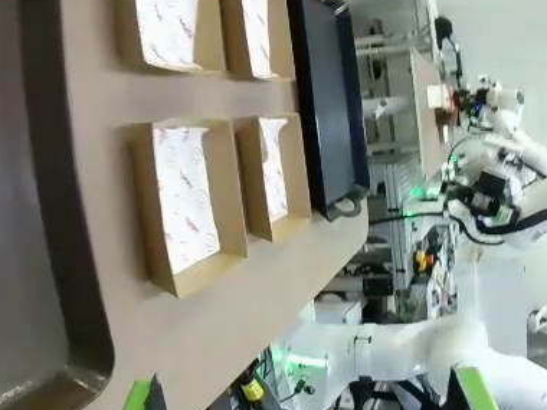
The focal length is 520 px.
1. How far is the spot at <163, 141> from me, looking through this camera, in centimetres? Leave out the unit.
45.1
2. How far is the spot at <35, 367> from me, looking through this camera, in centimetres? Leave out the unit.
30.4
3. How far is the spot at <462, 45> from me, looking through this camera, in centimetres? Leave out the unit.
407.3
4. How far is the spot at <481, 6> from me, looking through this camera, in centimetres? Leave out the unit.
388.7
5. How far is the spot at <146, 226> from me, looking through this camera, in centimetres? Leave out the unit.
41.8
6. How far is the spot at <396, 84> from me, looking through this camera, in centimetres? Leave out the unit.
378.7
